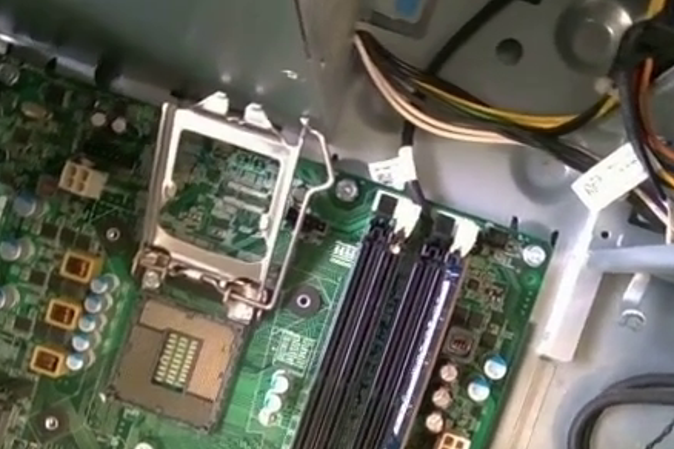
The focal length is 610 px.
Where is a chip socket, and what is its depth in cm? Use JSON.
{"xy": [179, 354], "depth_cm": 22.6}
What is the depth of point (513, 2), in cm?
22.8
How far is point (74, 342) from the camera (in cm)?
21.8
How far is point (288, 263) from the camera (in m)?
0.21
